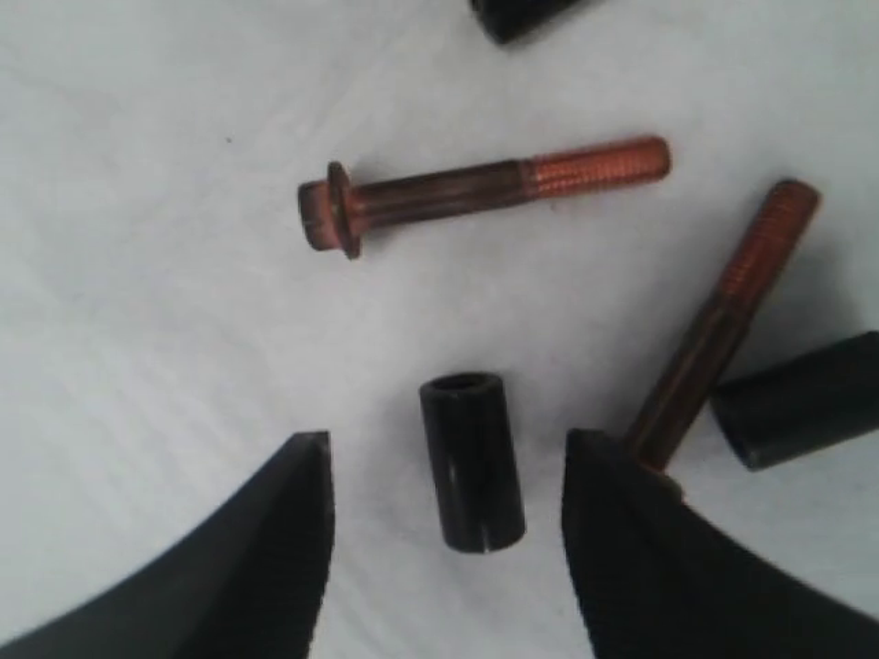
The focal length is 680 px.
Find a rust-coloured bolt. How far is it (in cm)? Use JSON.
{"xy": [339, 212], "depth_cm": 13.2}
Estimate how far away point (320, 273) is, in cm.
14.9
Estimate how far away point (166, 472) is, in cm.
15.7
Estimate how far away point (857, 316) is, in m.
0.14
